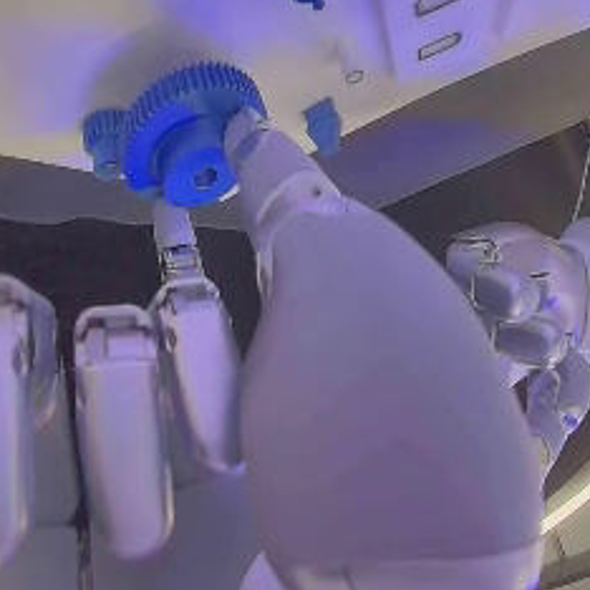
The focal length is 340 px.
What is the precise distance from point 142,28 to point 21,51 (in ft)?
0.138

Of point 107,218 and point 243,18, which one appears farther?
point 107,218

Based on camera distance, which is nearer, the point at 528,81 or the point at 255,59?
the point at 255,59

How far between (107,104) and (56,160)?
45 millimetres

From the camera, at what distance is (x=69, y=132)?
123 millimetres

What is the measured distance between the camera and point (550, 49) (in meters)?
0.187

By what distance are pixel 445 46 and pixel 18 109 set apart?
0.200 m

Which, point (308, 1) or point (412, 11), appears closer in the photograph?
point (308, 1)

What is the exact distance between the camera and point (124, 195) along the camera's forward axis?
0.206 meters

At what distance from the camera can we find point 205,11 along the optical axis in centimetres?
9.8

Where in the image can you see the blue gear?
(190, 137)

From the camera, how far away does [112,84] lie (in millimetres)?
111

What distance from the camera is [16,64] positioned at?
7.7 centimetres

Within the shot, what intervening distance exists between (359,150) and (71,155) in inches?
9.17

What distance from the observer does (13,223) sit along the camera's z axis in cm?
16.8

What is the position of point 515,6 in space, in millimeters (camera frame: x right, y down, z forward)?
(113, -112, 126)

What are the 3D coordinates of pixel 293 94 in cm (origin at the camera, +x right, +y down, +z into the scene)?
(0.0, -8.6, 17.0)

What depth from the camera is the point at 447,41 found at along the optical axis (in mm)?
146
